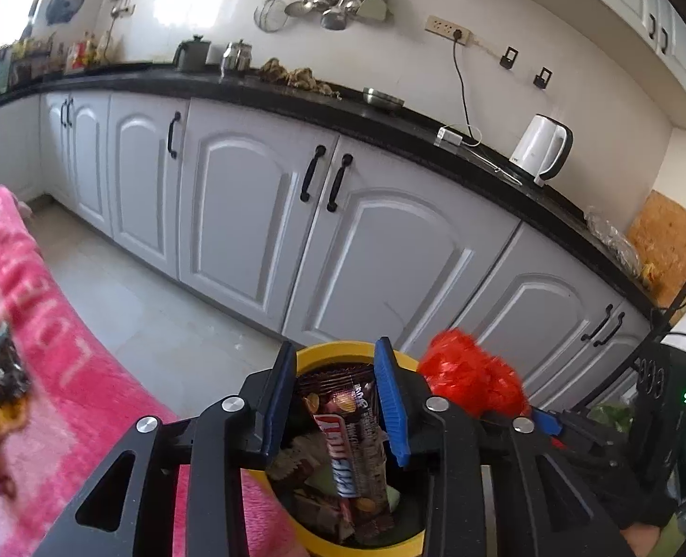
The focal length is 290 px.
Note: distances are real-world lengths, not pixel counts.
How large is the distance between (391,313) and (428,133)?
1.549 ft

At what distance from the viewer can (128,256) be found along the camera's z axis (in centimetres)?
97.7

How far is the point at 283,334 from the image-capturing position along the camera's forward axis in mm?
853

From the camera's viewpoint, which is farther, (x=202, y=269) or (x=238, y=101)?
(x=202, y=269)

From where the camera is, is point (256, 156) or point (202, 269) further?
point (202, 269)

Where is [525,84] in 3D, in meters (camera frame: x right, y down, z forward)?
(0.665, -0.699, 0.717)

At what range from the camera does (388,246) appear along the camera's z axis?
1.991ft

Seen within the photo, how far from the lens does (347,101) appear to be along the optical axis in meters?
0.76

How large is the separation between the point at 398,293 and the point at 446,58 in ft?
2.80

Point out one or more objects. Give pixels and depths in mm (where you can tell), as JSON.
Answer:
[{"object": "brown snack bar wrapper", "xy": [349, 453], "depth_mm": 99}, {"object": "dark wrapper", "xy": [4, 367]}, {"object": "yellow bin", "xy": [366, 552]}]

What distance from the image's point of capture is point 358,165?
1.752 ft

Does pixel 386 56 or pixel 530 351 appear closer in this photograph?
pixel 530 351

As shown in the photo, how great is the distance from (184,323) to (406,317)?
2.346 feet

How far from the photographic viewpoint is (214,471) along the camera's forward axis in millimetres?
49

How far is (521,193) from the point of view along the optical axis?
17.57 inches

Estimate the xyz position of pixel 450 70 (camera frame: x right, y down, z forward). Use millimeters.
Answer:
(386, -737, 784)

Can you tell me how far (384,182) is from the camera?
21.23 inches

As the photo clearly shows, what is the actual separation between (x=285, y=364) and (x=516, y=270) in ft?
1.95
